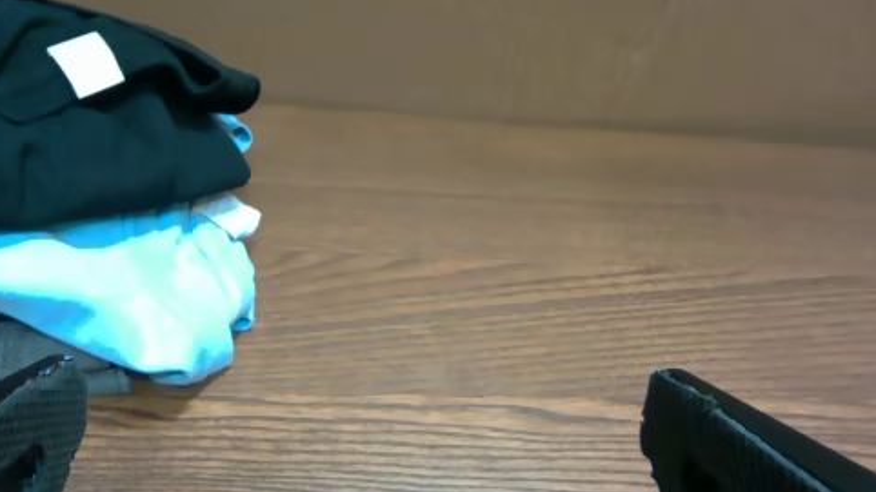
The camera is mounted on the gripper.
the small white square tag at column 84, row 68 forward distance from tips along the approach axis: 226mm
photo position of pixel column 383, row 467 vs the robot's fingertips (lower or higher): lower
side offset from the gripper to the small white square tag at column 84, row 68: left 147mm
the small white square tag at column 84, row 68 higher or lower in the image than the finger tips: higher
